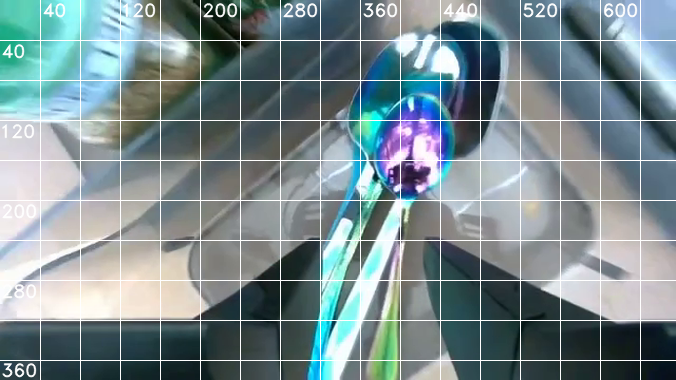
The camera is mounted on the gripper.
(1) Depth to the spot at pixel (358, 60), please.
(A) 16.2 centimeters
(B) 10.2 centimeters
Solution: (A)
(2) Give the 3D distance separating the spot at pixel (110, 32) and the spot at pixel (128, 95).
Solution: 1.6 centimeters
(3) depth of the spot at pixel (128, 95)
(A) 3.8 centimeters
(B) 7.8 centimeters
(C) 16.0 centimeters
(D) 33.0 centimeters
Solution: (B)
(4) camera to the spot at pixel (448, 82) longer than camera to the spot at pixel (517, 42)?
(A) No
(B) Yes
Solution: (A)
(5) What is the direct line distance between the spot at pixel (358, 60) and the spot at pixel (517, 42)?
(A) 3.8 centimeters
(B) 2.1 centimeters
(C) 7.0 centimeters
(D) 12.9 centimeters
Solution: (C)
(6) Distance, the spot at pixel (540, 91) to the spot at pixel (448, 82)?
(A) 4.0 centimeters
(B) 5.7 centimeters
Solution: (B)
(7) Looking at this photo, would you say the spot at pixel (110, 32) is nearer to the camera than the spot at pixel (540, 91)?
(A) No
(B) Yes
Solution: (B)
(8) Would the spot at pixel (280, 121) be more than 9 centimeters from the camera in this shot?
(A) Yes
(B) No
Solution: (A)
